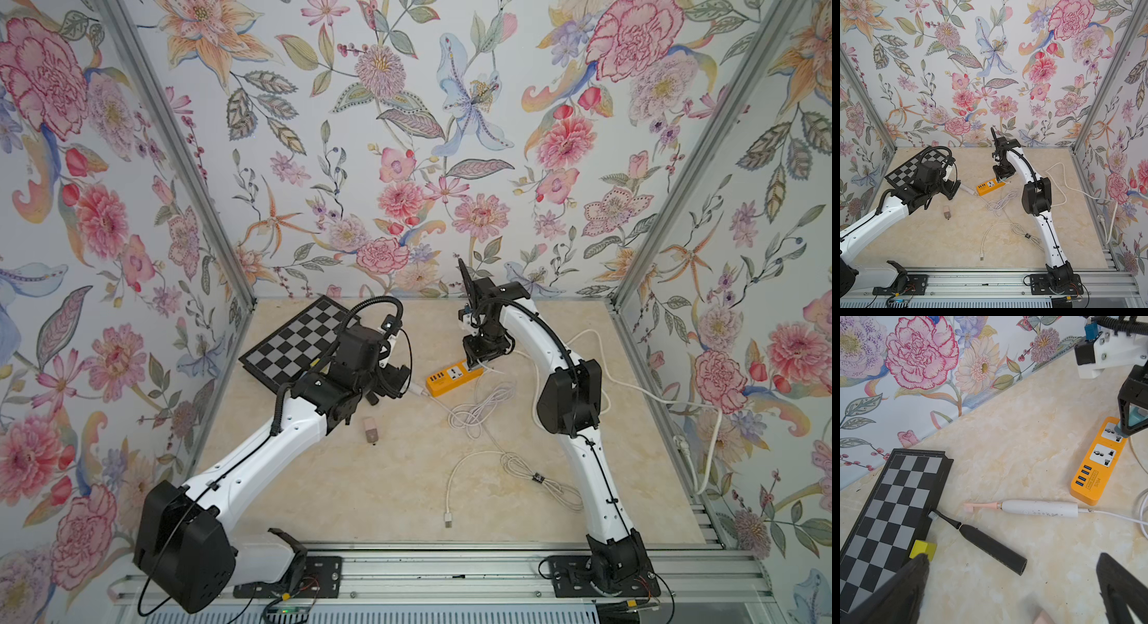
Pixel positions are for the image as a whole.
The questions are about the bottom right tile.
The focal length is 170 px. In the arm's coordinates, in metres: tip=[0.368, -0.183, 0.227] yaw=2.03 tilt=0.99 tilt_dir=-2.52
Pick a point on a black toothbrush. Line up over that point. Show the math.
Black toothbrush: pixel (990, 547)
Where the gripper would land: (1046, 566)
Error right in the picture: about -0.089 m
Error up in the picture: about 0.025 m
Picture right, in the arm's axes = (cos(yaw), sin(yaw)) = (cos(2.03), sin(2.03)) = (-0.443, 0.896)
Picture up, in the arm's axes = (-sin(yaw), cos(yaw)) = (-0.896, -0.443)
Move = error right * picture right + error up * picture up = -0.089 * (-0.443, 0.896) + 0.025 * (-0.896, -0.443) = (0.017, -0.091) m
Target = tip + move = (0.368, -0.183) + (0.017, -0.091) = (0.385, -0.274) m
Distance to move = sqrt(0.017^2 + (-0.091)^2) = 0.093 m
Already lined up (within 0.02 m)? 0.093 >= 0.02, so no
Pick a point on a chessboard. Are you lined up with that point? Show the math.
Chessboard: pixel (881, 523)
Where the gripper would land: (1046, 566)
Error right in the picture: about -0.321 m
Error up in the picture: about 0.072 m
Picture right, in the arm's axes = (cos(yaw), sin(yaw)) = (cos(2.03), sin(2.03)) = (-0.443, 0.896)
Picture up, in the arm's axes = (-sin(yaw), cos(yaw)) = (-0.896, -0.443)
Move = error right * picture right + error up * picture up = -0.321 * (-0.443, 0.896) + 0.072 * (-0.896, -0.443) = (0.078, -0.320) m
Target = tip + move = (0.368, -0.183) + (0.078, -0.320) = (0.446, -0.503) m
Distance to move = sqrt(0.078^2 + (-0.320)^2) = 0.329 m
Lined up (within 0.02 m)? 0.329 >= 0.02, so no
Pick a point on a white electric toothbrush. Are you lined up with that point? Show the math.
White electric toothbrush: pixel (1038, 508)
Where the gripper would land: (1046, 566)
Error right in the picture: about -0.005 m
Error up in the picture: about 0.083 m
Picture right, in the arm's axes = (cos(yaw), sin(yaw)) = (cos(2.03), sin(2.03)) = (-0.443, 0.896)
Picture up, in the arm's axes = (-sin(yaw), cos(yaw)) = (-0.896, -0.443)
Move = error right * picture right + error up * picture up = -0.005 * (-0.443, 0.896) + 0.083 * (-0.896, -0.443) = (-0.072, -0.041) m
Target = tip + move = (0.368, -0.183) + (-0.072, -0.041) = (0.296, -0.224) m
Distance to move = sqrt((-0.072)^2 + (-0.041)^2) = 0.083 m
Lined up (within 0.02 m)? 0.083 >= 0.02, so no
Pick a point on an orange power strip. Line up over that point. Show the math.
Orange power strip: pixel (1098, 465)
Where the gripper would land: (1046, 566)
Error right in the picture: about 0.104 m
Error up in the picture: about 0.140 m
Picture right, in the arm's axes = (cos(yaw), sin(yaw)) = (cos(2.03), sin(2.03)) = (-0.443, 0.896)
Picture up, in the arm's axes = (-sin(yaw), cos(yaw)) = (-0.896, -0.443)
Move = error right * picture right + error up * picture up = 0.104 * (-0.443, 0.896) + 0.140 * (-0.896, -0.443) = (-0.172, 0.031) m
Target = tip + move = (0.368, -0.183) + (-0.172, 0.031) = (0.196, -0.152) m
Distance to move = sqrt((-0.172)^2 + 0.031^2) = 0.175 m
Already lined up (within 0.02 m)? 0.175 >= 0.02, so no
